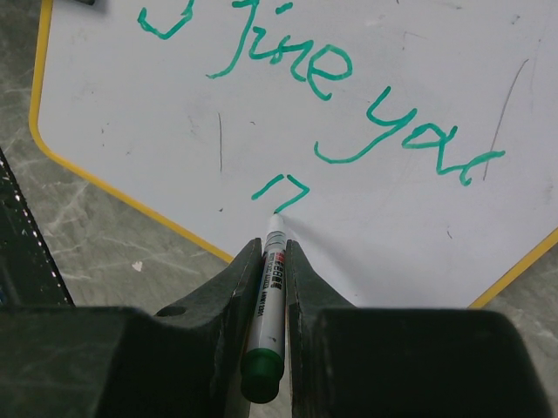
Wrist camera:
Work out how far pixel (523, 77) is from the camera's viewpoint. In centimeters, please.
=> 15.1 cm.
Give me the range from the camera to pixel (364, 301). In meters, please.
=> 0.217 m.
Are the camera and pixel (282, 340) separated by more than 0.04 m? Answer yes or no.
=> Yes.
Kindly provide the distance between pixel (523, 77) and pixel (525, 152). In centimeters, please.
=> 3.5 cm.
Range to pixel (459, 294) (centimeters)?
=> 20.1 cm.
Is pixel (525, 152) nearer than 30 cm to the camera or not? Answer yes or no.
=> Yes.
